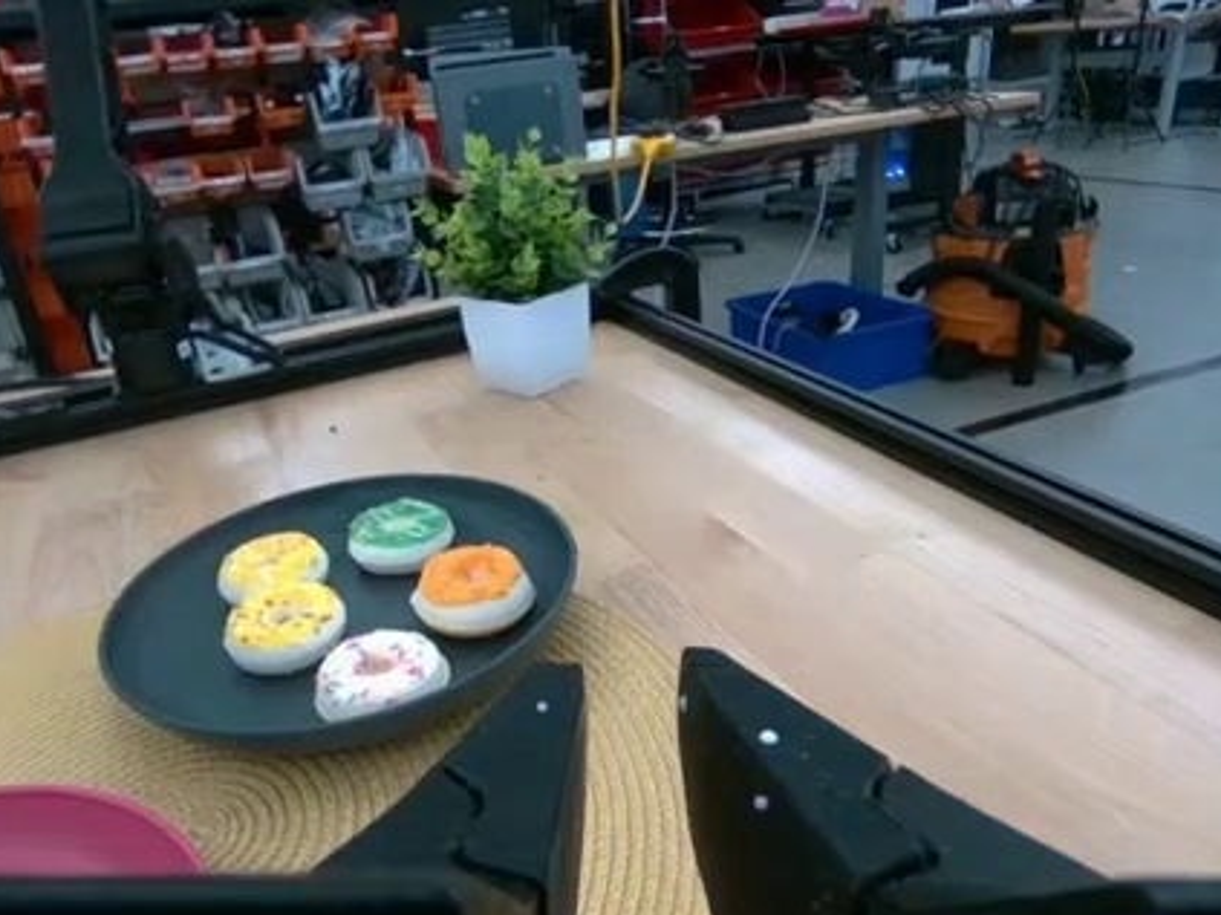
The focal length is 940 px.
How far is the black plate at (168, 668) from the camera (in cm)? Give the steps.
Actual size ~ 18.7 cm
Edges: (102, 654), (572, 576)
Size in the image = sqrt((572 - 102)**2 + (654 - 576)**2) = 476 px
Distance from the camera = focal length * actual size / size in the image = 940 * 18.7 / 476 = 36.9 cm
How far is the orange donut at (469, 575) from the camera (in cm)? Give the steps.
Actual size ~ 4.1 cm
Edges: (422, 575), (521, 575)
Size in the image = 521 - 422 = 99 px
Distance from the camera = focal length * actual size / size in the image = 940 * 4.1 / 99 = 38.9 cm
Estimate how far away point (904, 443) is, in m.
0.494
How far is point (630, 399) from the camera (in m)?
0.617
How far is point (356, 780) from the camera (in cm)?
31.5
